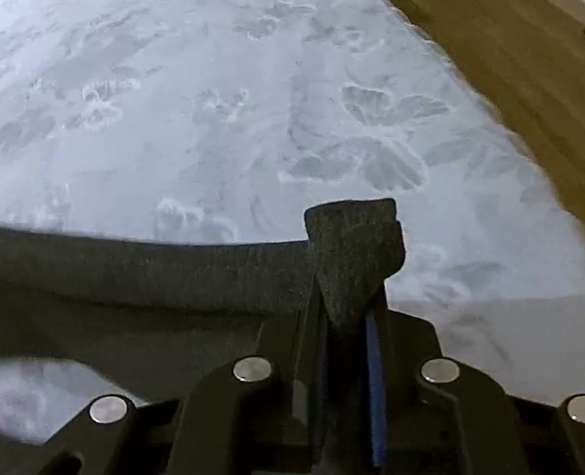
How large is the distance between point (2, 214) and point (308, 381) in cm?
39.0

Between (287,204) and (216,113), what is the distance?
0.147 m

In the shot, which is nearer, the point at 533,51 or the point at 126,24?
the point at 126,24

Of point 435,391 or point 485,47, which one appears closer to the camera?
point 435,391

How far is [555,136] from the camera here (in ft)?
3.308

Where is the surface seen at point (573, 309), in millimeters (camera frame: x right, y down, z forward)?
(160, 48, 237)

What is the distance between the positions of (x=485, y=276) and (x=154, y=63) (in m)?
0.443

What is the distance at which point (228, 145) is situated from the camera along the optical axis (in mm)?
387

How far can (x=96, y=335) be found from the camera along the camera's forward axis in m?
0.248

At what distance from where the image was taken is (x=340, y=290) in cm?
10.7

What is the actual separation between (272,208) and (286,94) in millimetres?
151

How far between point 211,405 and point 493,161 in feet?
1.038

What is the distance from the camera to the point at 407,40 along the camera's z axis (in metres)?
0.479

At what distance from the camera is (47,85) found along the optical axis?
533mm

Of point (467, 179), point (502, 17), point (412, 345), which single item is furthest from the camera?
point (502, 17)

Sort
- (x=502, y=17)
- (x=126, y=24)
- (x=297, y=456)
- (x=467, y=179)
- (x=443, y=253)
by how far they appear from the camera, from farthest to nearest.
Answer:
(x=502, y=17)
(x=126, y=24)
(x=467, y=179)
(x=443, y=253)
(x=297, y=456)

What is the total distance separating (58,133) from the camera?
0.444 meters

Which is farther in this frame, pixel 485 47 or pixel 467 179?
pixel 485 47

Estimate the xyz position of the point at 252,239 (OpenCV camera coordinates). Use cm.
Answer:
(-2.6, 0.2, 31.2)

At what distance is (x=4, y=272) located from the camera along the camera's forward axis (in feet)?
0.921

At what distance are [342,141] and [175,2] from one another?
478 mm

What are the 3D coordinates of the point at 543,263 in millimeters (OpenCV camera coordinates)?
(153, 21, 262)

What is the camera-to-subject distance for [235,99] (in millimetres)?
436
